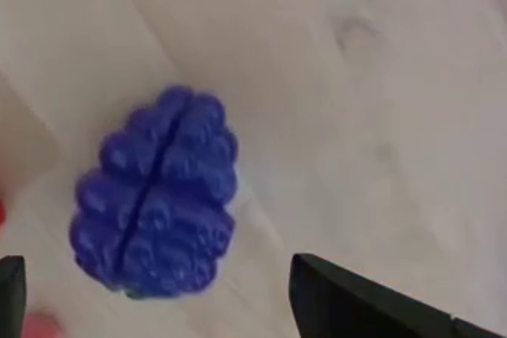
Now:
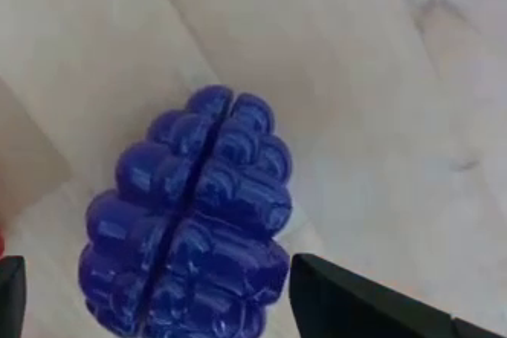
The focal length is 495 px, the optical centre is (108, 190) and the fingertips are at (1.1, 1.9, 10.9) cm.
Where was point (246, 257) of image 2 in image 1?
[200, 219]
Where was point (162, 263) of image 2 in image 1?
[135, 225]
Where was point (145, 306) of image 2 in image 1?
[121, 258]
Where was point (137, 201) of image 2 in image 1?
[115, 177]
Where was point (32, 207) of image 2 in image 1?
[30, 182]
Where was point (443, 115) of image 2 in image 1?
[361, 114]
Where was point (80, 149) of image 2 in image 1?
[69, 132]
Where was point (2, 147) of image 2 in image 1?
[6, 132]
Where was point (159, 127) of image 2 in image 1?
[134, 119]
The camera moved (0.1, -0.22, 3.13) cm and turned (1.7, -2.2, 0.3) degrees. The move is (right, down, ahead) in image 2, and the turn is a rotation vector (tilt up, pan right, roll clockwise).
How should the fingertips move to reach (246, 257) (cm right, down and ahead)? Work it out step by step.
Match in image 1: (200, 219)
Lens distortion: small
Without the rotation = (200, 219) rotated by (-1.7, 2.2, -0.3) degrees = (220, 234)
Parallax in x = 220 − 246 = -26 px
Pixels from centre = 220 − 108 = 112 px
Depth = (focal length × move right − pixels from centre × move ahead) ÷ parallax = (495 × 0.1 − 112 × 3.13) ÷ (-26) = (49.5 − 350.56) ÷ (-26) = -301.06 ÷ (-26) = 11.6 cm
Right of the camera = (x − centre x) × depth ÷ focal length = (246 − 108) × 11.6 ÷ 495 = 3.2 cm
Down from the camera = (y − centre y) × depth ÷ focal length = (257 − 190) × 11.6 ÷ 495 = 1.6 cm
Offset = (right, down, depth) − fingertips = (3.2, 1.6, 11.6) − (1.1, 1.9, 10.9) = (2.1, -0.3, 0.7) cm
Between the fingers? maybe
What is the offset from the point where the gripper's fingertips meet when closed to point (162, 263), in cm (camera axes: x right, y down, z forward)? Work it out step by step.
Match in image 1: (135, 225)
Lens distortion: small
Without the rotation = (135, 225) rotated by (-1.7, 2.2, -0.3) degrees = (154, 240)
Parallax in y = 240 − 263 = -23 px
Pixels from centre = 240 − 190 = 50 px
Depth = (focal length × move down − pixels from centre × move ahead) ÷ parallax = (495 × (-0.22) − 50 × 3.13) ÷ (-23) = (-108.9 − 156.5) ÷ (-23) = -265.4 ÷ (-23) = 11.5 cm
Right of the camera = (x − centre x) × depth ÷ focal length = (162 − 108) × 11.5 ÷ 495 = 1.3 cm
Down from the camera = (y − centre y) × depth ÷ focal length = (263 − 190) × 11.5 ÷ 495 = 1.7 cm
Offset = (right, down, depth) − fingertips = (1.3, 1.7, 11.5) − (1.1, 1.9, 10.9) = (0.2, -0.2, 0.6) cm
Between the fingers? maybe
